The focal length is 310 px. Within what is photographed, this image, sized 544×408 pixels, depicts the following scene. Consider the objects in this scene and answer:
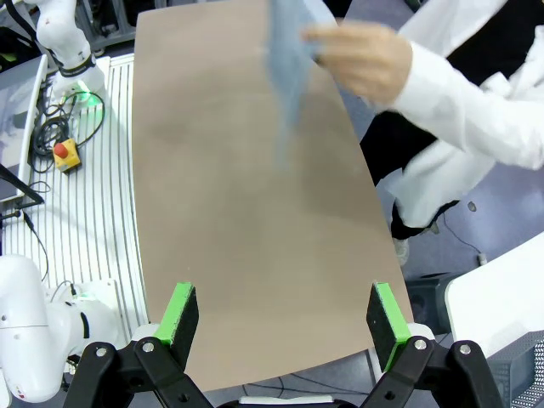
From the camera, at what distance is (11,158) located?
2.387 ft

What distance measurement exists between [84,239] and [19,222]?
10.50 inches

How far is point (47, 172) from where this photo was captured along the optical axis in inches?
31.41

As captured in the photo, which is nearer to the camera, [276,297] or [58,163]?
[276,297]

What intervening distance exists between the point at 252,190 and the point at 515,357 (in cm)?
84.7

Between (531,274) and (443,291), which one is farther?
(443,291)

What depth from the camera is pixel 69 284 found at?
711 mm

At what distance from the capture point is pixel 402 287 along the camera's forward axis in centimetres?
70.2

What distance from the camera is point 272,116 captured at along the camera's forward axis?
2.622 feet

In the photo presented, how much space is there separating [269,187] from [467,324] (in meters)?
0.667

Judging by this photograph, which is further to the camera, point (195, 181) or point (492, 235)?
point (492, 235)

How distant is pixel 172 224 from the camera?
67.4 centimetres

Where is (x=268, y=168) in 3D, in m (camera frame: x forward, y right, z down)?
(0.749, -0.014, -0.104)

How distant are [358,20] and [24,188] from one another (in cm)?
277.8

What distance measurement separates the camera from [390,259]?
2.367 ft

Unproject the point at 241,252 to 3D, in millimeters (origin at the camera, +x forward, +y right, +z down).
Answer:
(676, -71, 93)

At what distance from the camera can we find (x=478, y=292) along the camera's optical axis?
0.731m

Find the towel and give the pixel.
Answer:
[290, 59]
